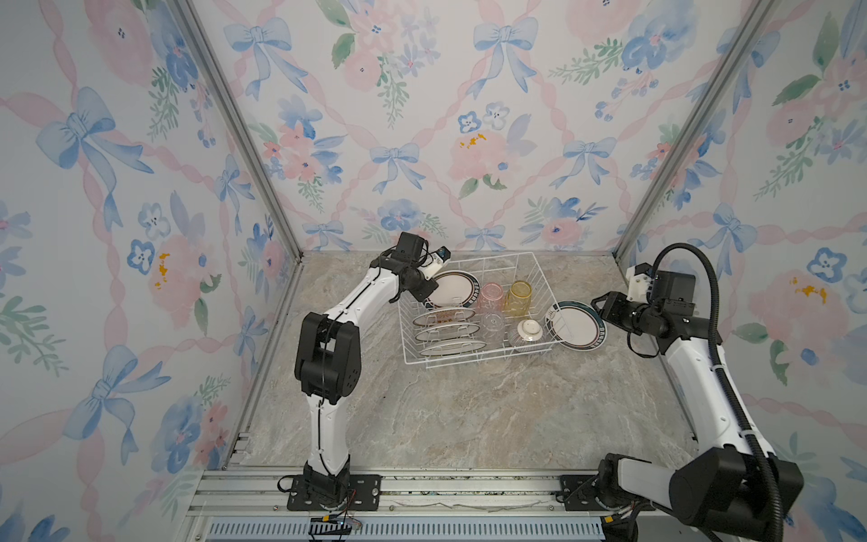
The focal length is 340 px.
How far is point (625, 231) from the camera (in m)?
1.184
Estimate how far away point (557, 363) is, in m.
0.960
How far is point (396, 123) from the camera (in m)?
0.914
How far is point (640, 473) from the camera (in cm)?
58.6
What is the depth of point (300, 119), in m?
0.898
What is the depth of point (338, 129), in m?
0.919
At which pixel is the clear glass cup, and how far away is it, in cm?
(419, 384), 92.1 cm
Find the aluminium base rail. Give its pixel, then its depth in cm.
(511, 497), 76.2 cm
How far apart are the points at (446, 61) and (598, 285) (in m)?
0.818
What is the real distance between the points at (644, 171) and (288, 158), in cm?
105.7
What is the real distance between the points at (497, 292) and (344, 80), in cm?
67.6
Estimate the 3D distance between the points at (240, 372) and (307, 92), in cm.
76.1
